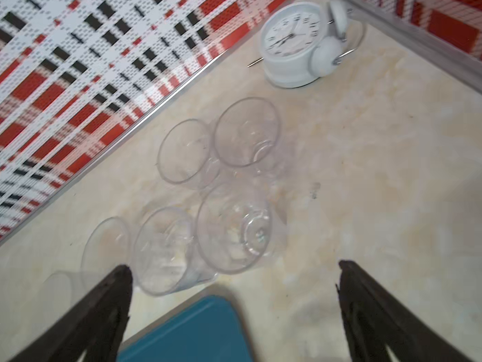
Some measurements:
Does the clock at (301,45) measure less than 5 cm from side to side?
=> no
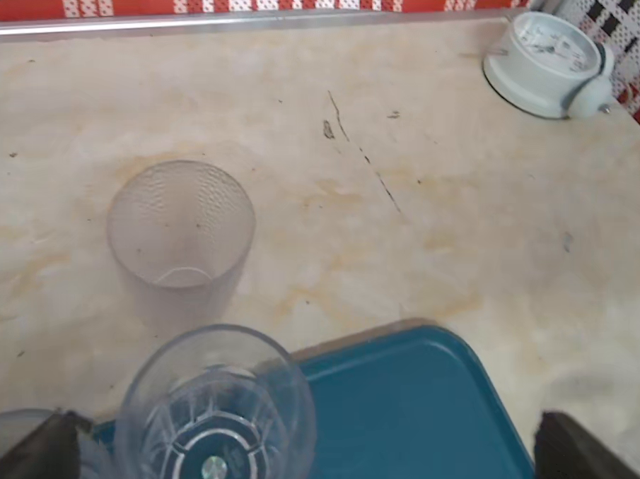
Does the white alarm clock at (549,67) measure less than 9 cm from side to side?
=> no
